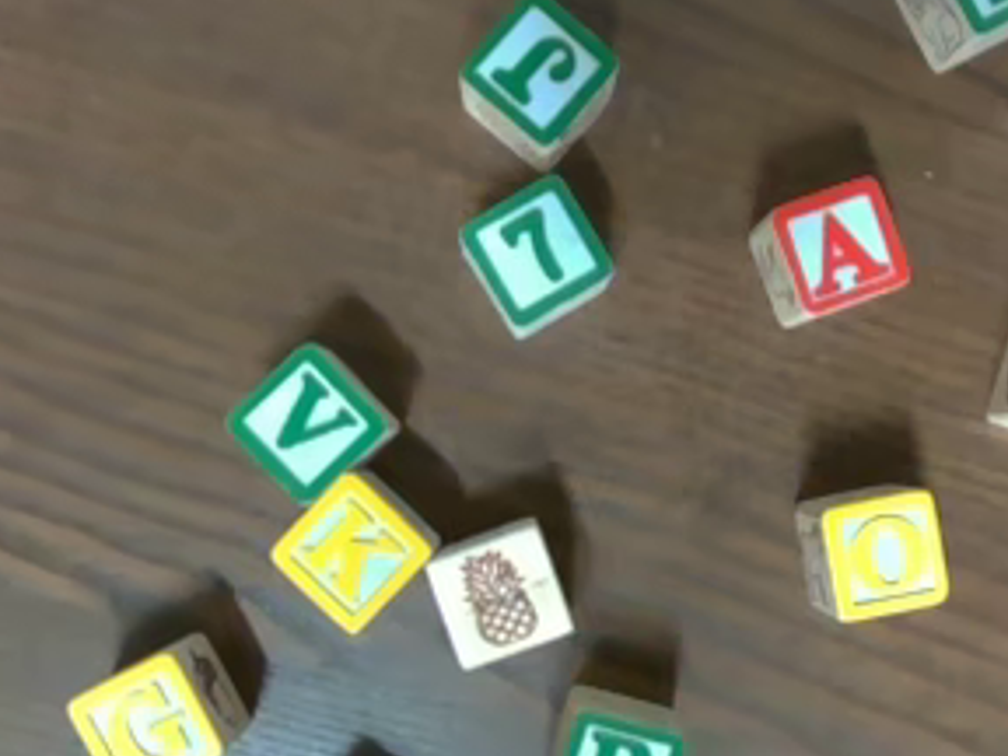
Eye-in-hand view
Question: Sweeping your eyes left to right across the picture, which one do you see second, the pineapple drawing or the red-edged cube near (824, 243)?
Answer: the red-edged cube

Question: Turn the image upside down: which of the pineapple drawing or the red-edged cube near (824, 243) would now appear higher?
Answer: the pineapple drawing

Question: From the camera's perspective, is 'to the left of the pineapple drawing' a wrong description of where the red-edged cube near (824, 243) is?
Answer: yes

